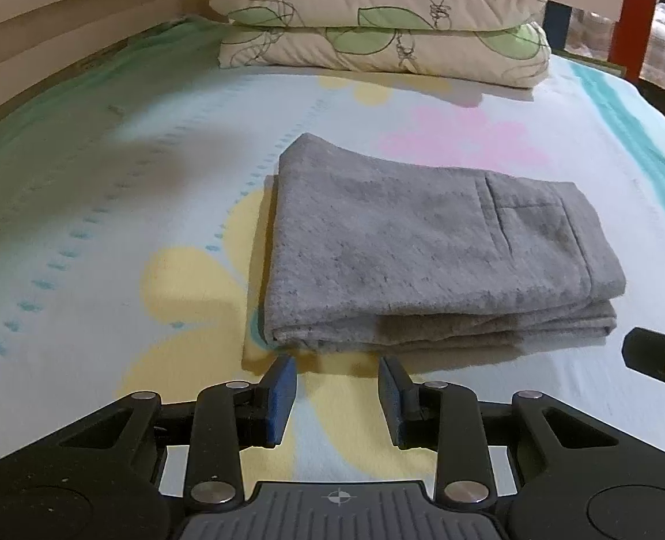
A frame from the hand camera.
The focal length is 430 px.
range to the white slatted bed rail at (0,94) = 56.7 cm
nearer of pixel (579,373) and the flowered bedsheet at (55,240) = pixel (579,373)
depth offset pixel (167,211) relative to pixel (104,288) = 8.9 cm
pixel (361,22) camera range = 72.7 cm
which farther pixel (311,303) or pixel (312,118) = pixel (312,118)
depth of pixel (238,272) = 35.9 cm
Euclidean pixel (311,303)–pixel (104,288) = 19.0 cm
